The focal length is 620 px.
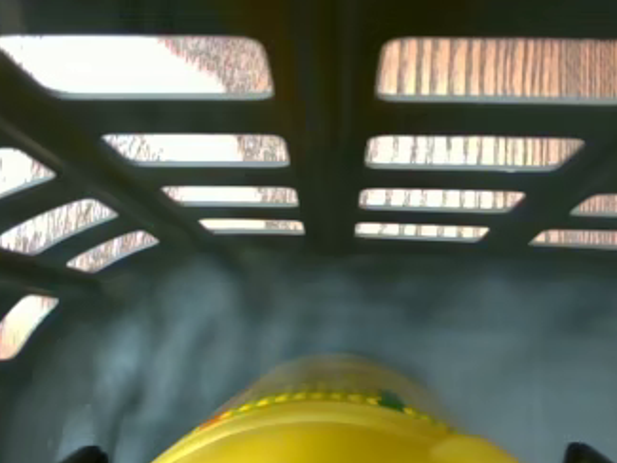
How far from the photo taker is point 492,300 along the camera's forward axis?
144 millimetres

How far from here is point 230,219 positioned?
11.8cm

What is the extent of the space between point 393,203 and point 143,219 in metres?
0.04

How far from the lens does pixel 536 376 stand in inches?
5.62

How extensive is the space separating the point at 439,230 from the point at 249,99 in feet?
0.24

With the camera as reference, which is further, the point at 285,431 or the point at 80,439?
the point at 80,439

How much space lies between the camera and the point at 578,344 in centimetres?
14.2

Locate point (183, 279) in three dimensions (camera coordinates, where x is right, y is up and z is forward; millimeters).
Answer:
(-29, -12, 146)

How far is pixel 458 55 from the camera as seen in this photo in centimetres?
16.5

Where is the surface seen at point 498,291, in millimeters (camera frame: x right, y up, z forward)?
(45, -14, 144)

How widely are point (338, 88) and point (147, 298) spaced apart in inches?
3.85

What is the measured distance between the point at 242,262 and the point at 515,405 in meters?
0.07

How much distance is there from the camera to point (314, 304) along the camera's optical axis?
14.7 cm

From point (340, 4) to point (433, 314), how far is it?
0.11 m

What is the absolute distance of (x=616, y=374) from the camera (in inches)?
5.56

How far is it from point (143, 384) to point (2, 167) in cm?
7.3

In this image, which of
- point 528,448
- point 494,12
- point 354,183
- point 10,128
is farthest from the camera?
point 528,448

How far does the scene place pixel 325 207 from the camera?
10.7 centimetres

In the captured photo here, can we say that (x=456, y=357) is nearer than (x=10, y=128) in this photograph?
No

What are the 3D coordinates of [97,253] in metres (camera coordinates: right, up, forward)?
(-0.042, -0.004, 0.124)

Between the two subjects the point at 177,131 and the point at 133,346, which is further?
the point at 133,346

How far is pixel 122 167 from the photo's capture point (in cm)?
8.7

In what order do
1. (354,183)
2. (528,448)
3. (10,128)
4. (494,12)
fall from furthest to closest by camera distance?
(528,448) > (354,183) > (10,128) > (494,12)
